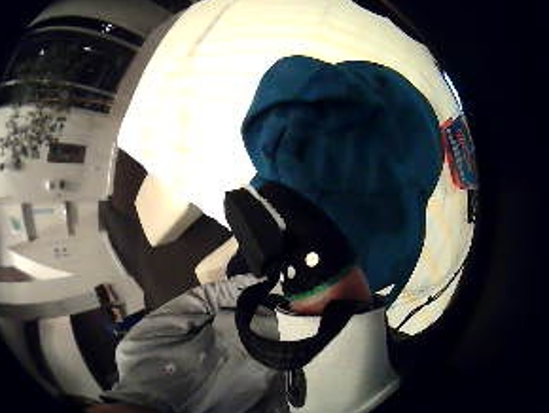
The point at (224, 129) appears at a camera distance of 246 mm.
Of the two, the point at (139, 137) and the point at (218, 120), the one nearest the camera is the point at (218, 120).
The point at (146, 154) is at a depth of 316 mm.
